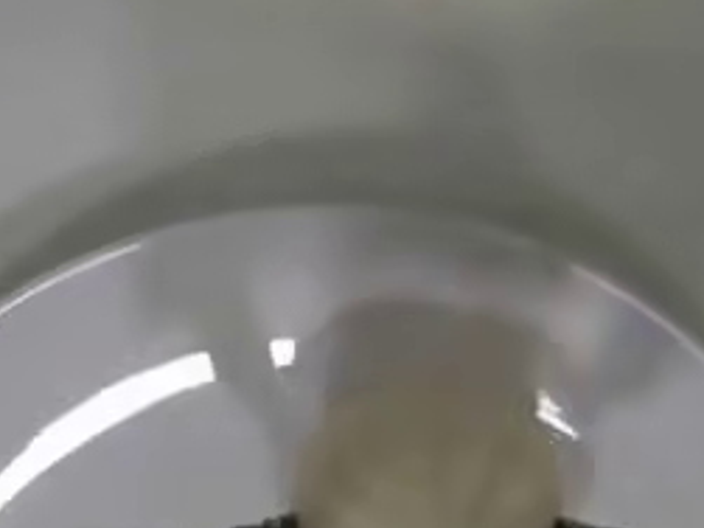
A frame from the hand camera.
Tell me if the smooth cream dough bun at x=427, y=492 is farther away than pixel x=548, y=35.
A. No
B. Yes
A.
Tell me if pixel x=172, y=450 is nearer to the camera than 0.5 m.
A. Yes
B. No
A.
Determine the distance from the smooth cream dough bun at x=427, y=492 to pixel x=172, y=450.
A. 0.110 m
B. 0.075 m
B.
How far away from the viewer does pixel x=251, y=26 sit?
A. 0.271 m
B. 0.557 m
A.
Depth reading at pixel x=607, y=181?
A. 0.182 m
B. 0.118 m
C. 0.281 m
C.
what's the real distance pixel x=640, y=60 to pixel x=607, y=181
A. 0.133 m
B. 0.071 m
C. 0.038 m
D. 0.251 m
C.
How far from pixel x=548, y=35 is pixel x=175, y=282?
A. 0.212 m
B. 0.081 m
C. 0.050 m
D. 0.132 m
D.
What's the camera's distance to pixel x=175, y=282?
A. 0.245 m
B. 0.119 m
C. 0.171 m
D. 0.351 m
A.
